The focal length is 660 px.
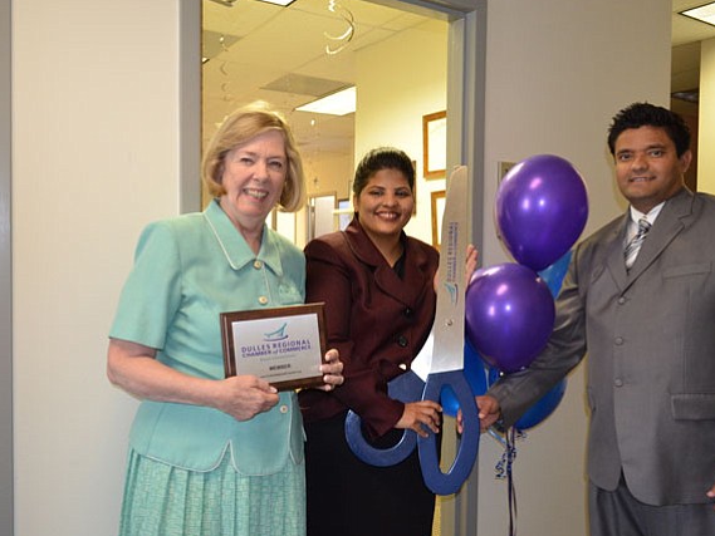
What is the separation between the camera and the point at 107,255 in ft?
5.90

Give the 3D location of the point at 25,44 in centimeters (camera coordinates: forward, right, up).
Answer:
(169, -83, 56)

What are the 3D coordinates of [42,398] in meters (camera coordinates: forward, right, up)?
(1.73, -0.81, -0.34)

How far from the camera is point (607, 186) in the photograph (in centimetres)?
291

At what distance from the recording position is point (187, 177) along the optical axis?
187 cm

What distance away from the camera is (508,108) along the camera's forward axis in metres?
2.58

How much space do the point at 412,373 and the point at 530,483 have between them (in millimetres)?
1341

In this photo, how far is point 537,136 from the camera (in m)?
2.67

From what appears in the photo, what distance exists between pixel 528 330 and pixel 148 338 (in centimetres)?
88

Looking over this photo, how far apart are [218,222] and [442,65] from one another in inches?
112

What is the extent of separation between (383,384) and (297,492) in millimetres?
352

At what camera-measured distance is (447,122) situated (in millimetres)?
2572

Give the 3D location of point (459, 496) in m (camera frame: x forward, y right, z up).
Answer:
(2.48, 0.38, -0.86)

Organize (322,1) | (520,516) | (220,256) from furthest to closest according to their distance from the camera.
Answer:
(322,1) > (520,516) > (220,256)

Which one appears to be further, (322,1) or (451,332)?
(322,1)

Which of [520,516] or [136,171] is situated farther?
[520,516]

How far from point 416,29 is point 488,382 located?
2.99 meters

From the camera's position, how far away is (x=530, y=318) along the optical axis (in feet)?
5.28

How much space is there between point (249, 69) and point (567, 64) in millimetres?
3643

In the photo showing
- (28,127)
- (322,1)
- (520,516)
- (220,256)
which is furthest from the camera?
(322,1)

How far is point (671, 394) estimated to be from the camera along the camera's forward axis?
1.57 metres

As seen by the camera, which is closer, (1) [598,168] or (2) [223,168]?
(2) [223,168]

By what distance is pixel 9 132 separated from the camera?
1661 millimetres
